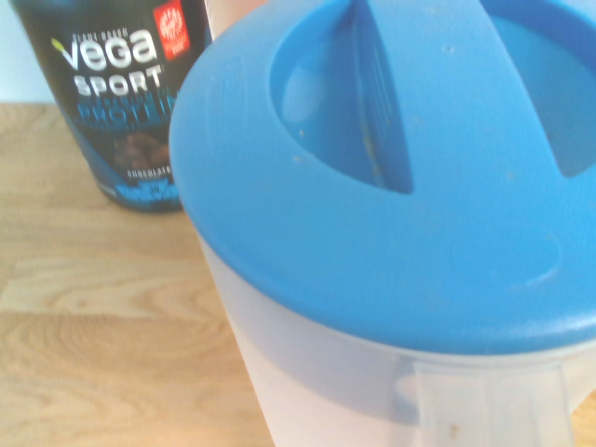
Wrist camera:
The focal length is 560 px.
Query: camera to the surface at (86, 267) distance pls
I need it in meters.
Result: Somewhere near 0.44 m.
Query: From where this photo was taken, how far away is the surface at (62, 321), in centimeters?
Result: Its depth is about 41 cm.
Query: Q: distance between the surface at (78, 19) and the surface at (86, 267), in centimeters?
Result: Best guess: 19 cm.
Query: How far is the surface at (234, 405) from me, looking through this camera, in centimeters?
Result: Roughly 37 cm from the viewpoint.
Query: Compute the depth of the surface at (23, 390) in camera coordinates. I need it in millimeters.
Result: Roughly 380 mm.
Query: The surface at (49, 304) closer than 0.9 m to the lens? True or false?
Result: True
